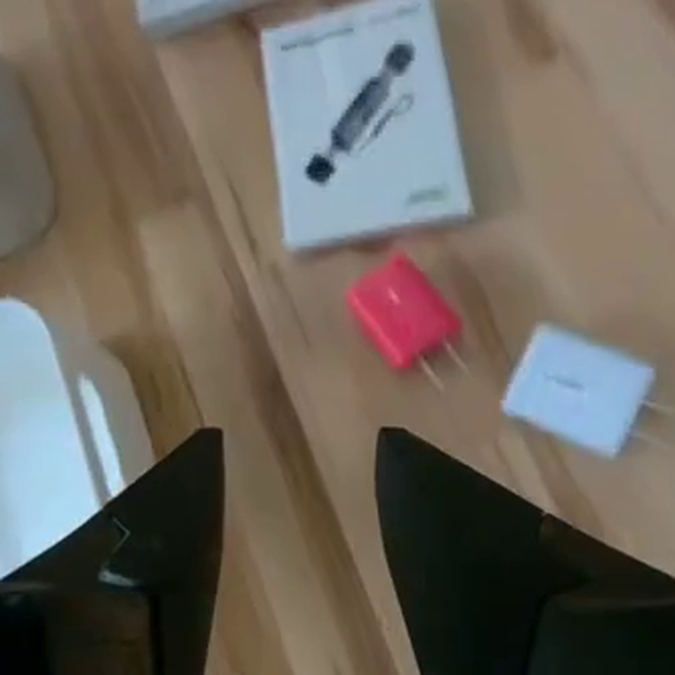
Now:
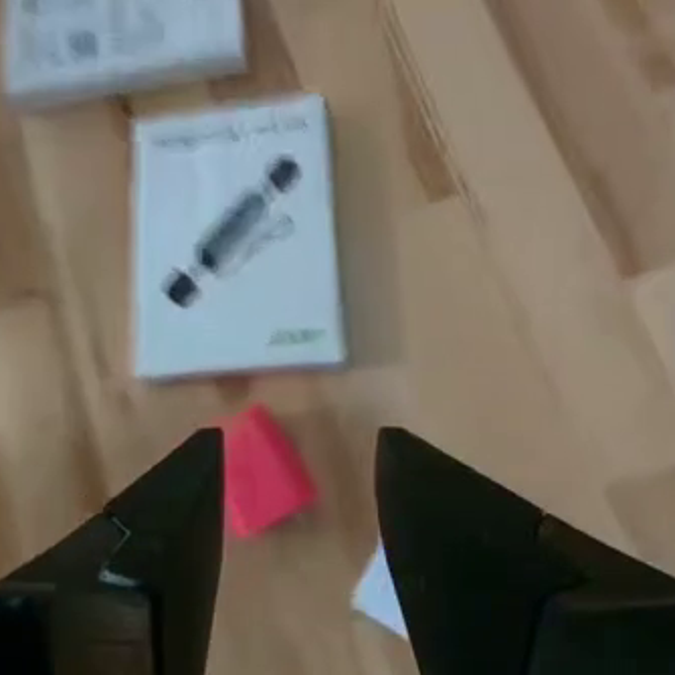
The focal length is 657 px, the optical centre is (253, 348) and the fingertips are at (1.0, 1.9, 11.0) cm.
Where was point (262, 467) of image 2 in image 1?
[412, 303]
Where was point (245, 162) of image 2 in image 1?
[364, 51]
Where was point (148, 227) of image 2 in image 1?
[282, 121]
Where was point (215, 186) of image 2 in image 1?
[339, 77]
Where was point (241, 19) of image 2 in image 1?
out of view
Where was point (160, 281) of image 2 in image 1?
[299, 165]
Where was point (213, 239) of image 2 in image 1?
[342, 122]
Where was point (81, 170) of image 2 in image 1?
[215, 81]
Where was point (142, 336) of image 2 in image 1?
[287, 211]
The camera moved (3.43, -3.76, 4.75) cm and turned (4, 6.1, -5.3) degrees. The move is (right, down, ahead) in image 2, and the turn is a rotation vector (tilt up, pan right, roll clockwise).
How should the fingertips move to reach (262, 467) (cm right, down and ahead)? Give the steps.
Match in image 1: (412, 303)
Lens distortion: small
Without the rotation = (412, 303) rotated by (-4, -6.1, 5.3) degrees = (341, 361)
Shift in y = 361 - 467 = -106 px
Pixels from centre = 361 - 348 = 13 px
Depth = (focal length × move down - pixels from centre × move ahead) / shift = (657 × (-3.76) - 13 × 4.75) / (-106) = (-2470.32 - 61.75) / (-106) = -2532.07 / (-106) = 23.9 cm
Right of the camera = (x - centre x) × depth / focal length = (262 - 253) × 23.9 / 657 = 0.3 cm
Down from the camera = (y - centre y) × depth / focal length = (467 - 348) × 23.9 / 657 = 4.3 cm
Offset = (right, down, depth) - fingertips = (0.3, 4.3, 23.9) - (1.0, 1.9, 11.0) = (-0.7, 2.4, 12.9) cm
Between the fingers? no
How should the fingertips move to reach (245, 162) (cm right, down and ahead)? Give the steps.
Match in image 1: (364, 51)
Lens distortion: small
Without the rotation = (364, 51) rotated by (-4, -6.1, 5.3) degrees = (315, 116)
Shift in x = 315 - 245 = 70 px
Pixels from centre = 315 - 253 = 62 px
Depth = (focal length × move right - pixels from centre × move ahead) / shift = (657 × 3.43 - 62 × 4.75) / 70 = (2253.51 - 294.5) / 70 = 1959.01 / 70 = 28.0 cm
Right of the camera = (x - centre x) × depth / focal length = (245 - 253) × 28.0 / 657 = -0.3 cm
Down from the camera = (y - centre y) × depth / focal length = (162 - 348) × 28.0 / 657 = -7.9 cm
Offset = (right, down, depth) - fingertips = (-0.3, -7.9, 28.0) - (1.0, 1.9, 11.0) = (-1.3, -9.8, 17.0) cm
Between the fingers? no
